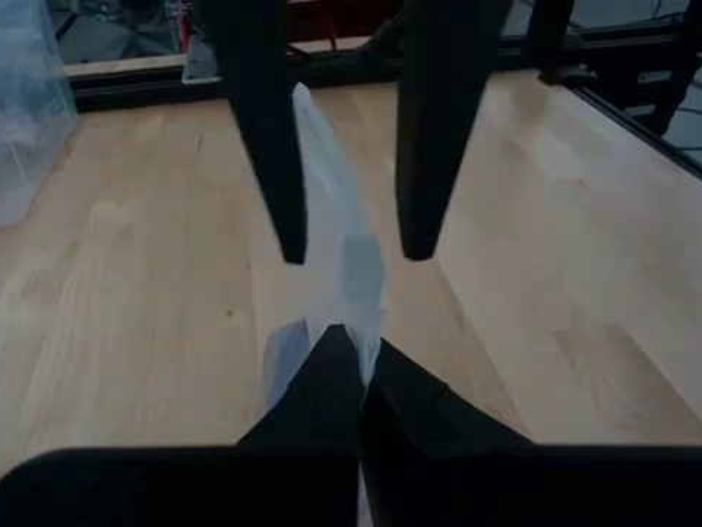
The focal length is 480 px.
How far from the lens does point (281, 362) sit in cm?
26.2

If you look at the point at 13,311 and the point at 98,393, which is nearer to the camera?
the point at 98,393

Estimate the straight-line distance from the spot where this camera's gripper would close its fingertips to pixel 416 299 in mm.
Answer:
196

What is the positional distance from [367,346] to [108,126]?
1.648 feet

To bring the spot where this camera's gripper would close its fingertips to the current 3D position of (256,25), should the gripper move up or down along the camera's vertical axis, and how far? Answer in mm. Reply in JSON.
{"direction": "up", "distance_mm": 57}

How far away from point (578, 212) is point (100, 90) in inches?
20.24

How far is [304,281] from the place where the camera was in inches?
12.29

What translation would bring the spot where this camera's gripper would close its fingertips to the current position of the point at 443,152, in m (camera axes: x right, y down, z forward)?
(0.014, -0.038, -0.029)

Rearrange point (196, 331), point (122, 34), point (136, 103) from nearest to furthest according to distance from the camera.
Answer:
point (196, 331) → point (136, 103) → point (122, 34)

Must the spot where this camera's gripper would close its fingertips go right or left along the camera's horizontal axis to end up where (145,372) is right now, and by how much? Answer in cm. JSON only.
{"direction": "left", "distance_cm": 11.6}

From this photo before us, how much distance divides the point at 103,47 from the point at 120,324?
124.48 inches

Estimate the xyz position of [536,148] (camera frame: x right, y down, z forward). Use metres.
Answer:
(0.170, -0.106, 0.452)

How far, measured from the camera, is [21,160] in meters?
0.39

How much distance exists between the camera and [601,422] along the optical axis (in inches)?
9.47

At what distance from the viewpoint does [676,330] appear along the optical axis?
28.7cm

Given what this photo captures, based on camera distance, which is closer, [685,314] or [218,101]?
[685,314]

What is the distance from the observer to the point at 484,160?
436mm

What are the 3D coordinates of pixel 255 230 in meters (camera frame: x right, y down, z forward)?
(-0.073, -0.025, 0.353)

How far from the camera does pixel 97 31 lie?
2.98 metres

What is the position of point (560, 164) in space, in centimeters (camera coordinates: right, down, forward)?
(18.2, -8.6, 42.9)

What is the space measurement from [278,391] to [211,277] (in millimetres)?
105

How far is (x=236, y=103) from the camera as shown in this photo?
76 millimetres

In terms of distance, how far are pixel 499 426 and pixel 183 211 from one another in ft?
1.15

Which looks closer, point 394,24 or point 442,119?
point 442,119

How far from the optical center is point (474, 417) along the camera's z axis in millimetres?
67

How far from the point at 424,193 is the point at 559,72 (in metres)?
0.58

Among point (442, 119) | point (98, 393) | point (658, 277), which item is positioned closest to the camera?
point (442, 119)
